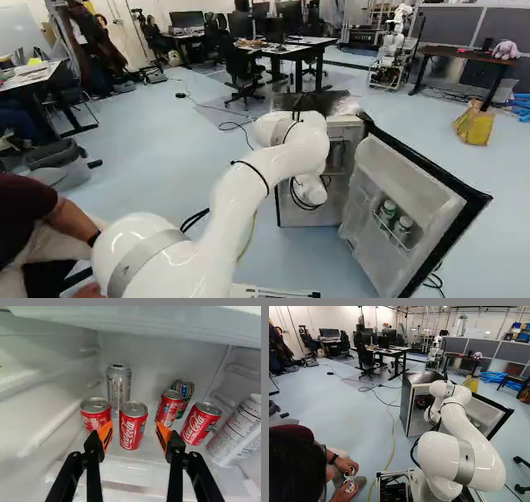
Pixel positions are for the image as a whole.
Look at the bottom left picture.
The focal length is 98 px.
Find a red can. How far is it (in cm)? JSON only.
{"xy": [131, 436], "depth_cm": 19.4}
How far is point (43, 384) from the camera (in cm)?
14.1
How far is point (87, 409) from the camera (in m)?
0.176
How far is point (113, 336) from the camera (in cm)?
27.1
